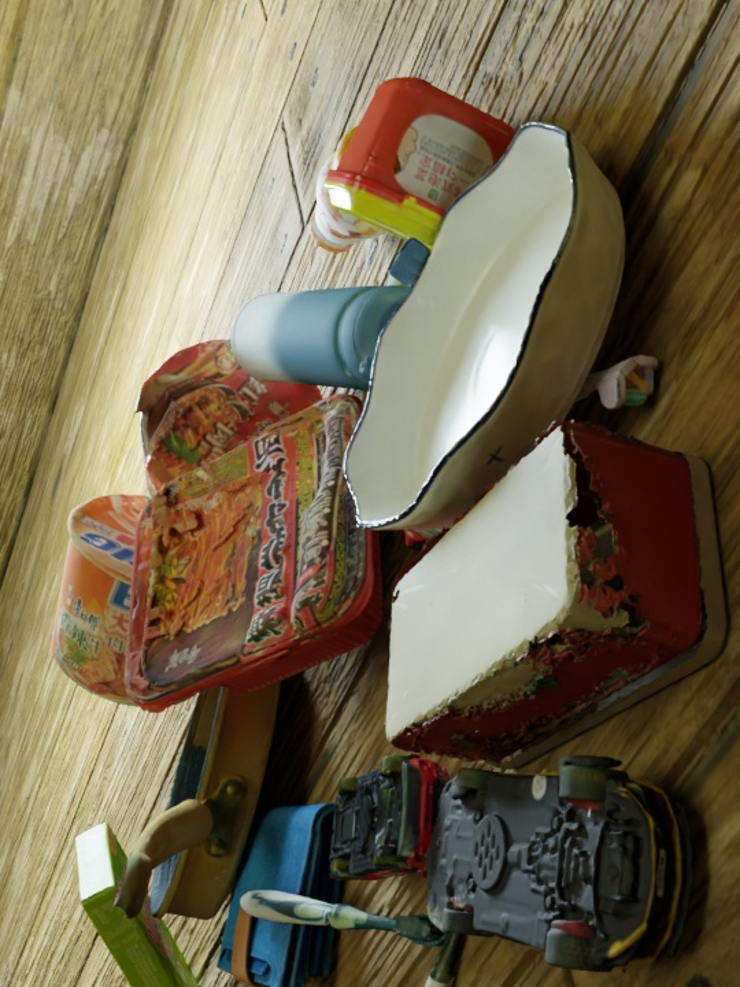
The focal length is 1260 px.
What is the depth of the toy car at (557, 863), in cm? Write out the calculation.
Edges: (424, 865), (693, 865)
True span across the line of sight: about 10.2 cm
Span in the image = 693 - 424 = 269 px
Depth = focal length * true span / span in the image = 1260 * 10.2 / 269 = 47.8 cm
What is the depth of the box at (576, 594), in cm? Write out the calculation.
Edges: (389, 616), (728, 616)
True span across the line of sight: about 13.5 cm
Span in the image = 728 - 389 = 339 px
Depth = focal length * true span / span in the image = 1260 * 13.5 / 339 = 50.2 cm
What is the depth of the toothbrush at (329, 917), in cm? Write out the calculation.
Edges: (239, 900), (442, 932)
True span across the line of sight: about 10.6 cm
Span in the image = sqrt((442 - 239)^2 + (932 - 900)^2) = 206 px
Depth = focal length * true span / span in the image = 1260 * 10.6 / 206 = 64.8 cm
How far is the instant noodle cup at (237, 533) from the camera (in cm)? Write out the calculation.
Edges: (357, 400), (135, 703)
True span across the line of sight: about 22.8 cm
Span in the image = sqrt((357 - 135)^2 + (703 - 400)^2) = 376 px
Depth = focal length * true span / span in the image = 1260 * 22.8 / 376 = 76.4 cm
